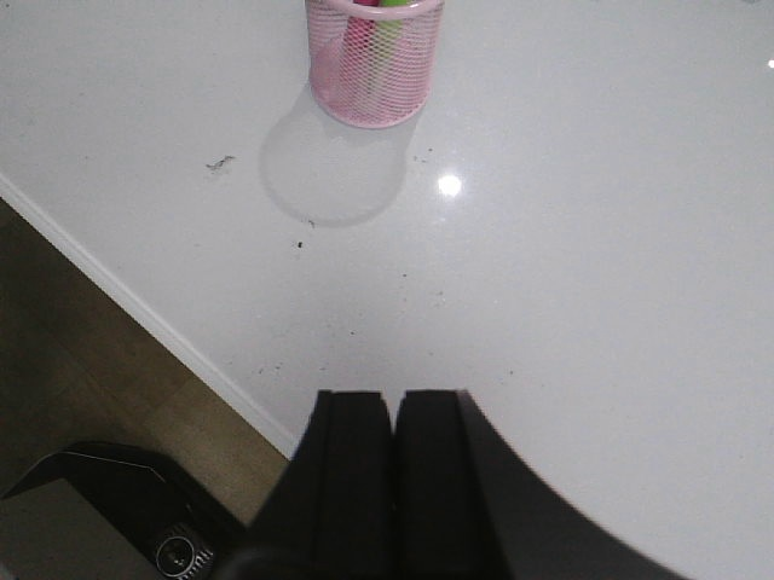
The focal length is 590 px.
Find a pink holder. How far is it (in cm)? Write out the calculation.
Pixel: (371, 54)
Edge pixels: (311, 64), (432, 64)
Span in pixels = 432 - 311 = 121 px
Physical span ≈ 7.4 cm
Depth = focal length · physical span / span in pixels = 590 · 7.4 / 121 = 36.1 cm
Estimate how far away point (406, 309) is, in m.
0.346
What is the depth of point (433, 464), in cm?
9.4
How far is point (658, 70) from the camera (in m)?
0.430
